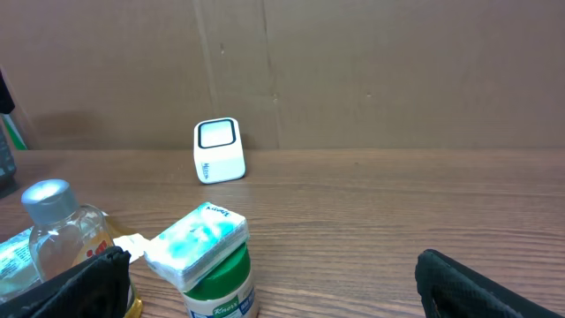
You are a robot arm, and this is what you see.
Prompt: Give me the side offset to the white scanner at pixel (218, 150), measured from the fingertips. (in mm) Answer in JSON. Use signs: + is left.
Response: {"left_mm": 115}

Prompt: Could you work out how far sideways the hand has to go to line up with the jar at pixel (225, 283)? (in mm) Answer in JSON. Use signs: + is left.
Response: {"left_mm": 45}

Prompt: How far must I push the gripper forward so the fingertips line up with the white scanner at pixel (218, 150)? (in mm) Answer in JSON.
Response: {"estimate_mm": 410}

